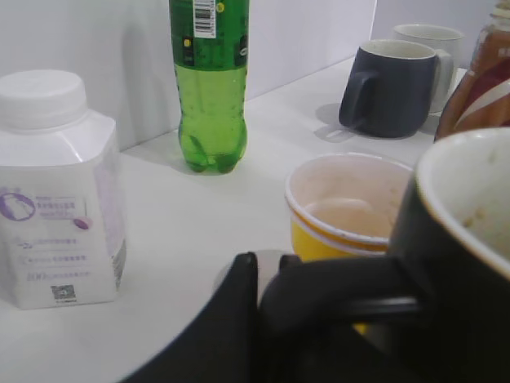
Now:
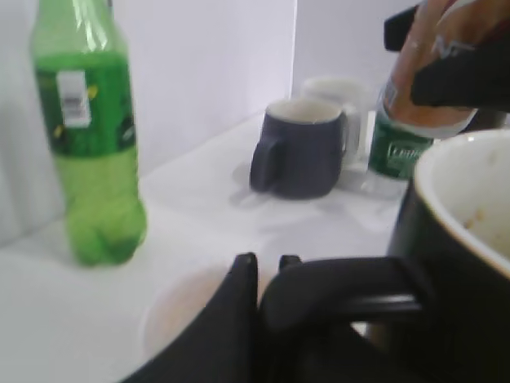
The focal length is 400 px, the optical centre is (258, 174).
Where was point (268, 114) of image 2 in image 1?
[361, 50]
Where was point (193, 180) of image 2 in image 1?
[280, 115]
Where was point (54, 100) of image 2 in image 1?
[187, 11]
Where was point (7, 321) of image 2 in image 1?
[135, 205]
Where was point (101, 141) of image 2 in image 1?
[222, 54]
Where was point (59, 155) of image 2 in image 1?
[184, 66]
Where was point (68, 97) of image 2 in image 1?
[200, 9]
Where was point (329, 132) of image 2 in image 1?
[423, 71]
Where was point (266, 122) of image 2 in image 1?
[359, 58]
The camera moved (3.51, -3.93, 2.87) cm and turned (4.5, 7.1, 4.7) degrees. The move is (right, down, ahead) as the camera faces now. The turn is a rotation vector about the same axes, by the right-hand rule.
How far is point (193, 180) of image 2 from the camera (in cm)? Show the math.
In image 1: (280, 115)
Lens distortion: small
Without the rotation = (280, 115) rotated by (-4.5, -7.1, -4.7) degrees = (227, 147)
Shift in x = 227 - 193 = 34 px
Pixels from centre = 227 - 258 = -31 px
Depth = (focal length * move right - pixels from centre * move ahead) / shift = (400 * 3.51 - (-31) * 2.87) / 34 = (1404 - (-88.97)) / 34 = 1492.97 / 34 = 43.9 cm
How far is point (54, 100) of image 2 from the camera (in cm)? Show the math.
In image 1: (187, 11)
Lens distortion: small
Without the rotation = (187, 11) rotated by (-4.5, -7.1, -4.7) degrees = (125, 50)
Shift in x = 125 - 54 = 71 px
Pixels from centre = 125 - 258 = -133 px
Depth = (focal length * move right - pixels from centre * move ahead) / shift = (400 * 3.51 - (-133) * 2.87) / 71 = (1404 - (-381.71)) / 71 = 1785.71 / 71 = 25.2 cm
